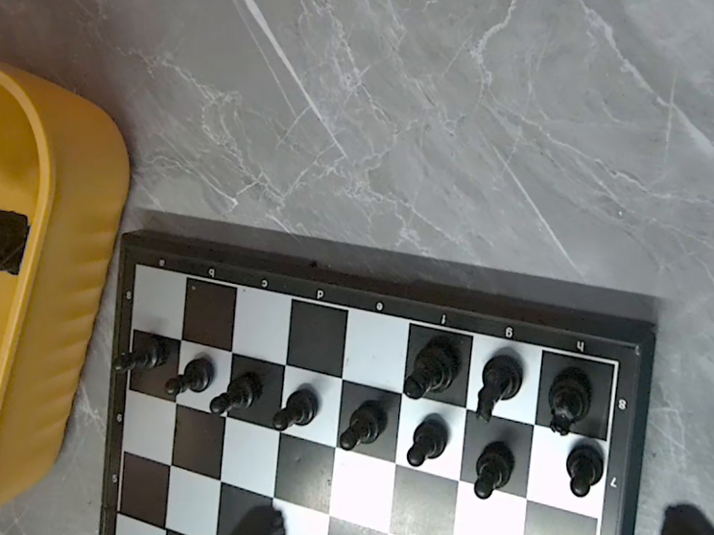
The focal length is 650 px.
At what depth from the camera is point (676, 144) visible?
25.9cm

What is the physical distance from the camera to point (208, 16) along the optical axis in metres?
0.36

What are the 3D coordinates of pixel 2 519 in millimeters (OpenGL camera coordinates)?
(-211, -139, -472)

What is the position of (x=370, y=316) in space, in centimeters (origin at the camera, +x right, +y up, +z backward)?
(0.9, -2.0, -31.8)

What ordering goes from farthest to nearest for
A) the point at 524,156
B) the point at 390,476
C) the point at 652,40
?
the point at 390,476 → the point at 524,156 → the point at 652,40

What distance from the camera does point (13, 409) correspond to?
14.84 inches

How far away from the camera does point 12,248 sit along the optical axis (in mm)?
378

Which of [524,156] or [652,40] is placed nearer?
[652,40]

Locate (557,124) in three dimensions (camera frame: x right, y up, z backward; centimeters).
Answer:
(9.2, 6.2, -28.2)

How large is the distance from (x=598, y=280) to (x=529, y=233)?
0.04 m

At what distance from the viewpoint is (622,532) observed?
0.28m

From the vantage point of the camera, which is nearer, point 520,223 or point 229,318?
point 520,223

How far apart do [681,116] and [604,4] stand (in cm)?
5.9

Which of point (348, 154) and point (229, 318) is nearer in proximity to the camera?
point (348, 154)

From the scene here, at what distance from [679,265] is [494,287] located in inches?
3.35

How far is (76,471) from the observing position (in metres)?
0.44

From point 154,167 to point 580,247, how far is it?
24.1 cm

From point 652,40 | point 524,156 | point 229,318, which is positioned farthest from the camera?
point 229,318

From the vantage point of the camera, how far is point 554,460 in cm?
28.7

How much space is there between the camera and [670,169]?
0.26 metres

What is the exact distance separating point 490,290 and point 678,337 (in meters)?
0.09

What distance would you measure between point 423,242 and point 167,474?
0.600 ft

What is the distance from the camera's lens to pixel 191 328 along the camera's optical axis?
36.7cm
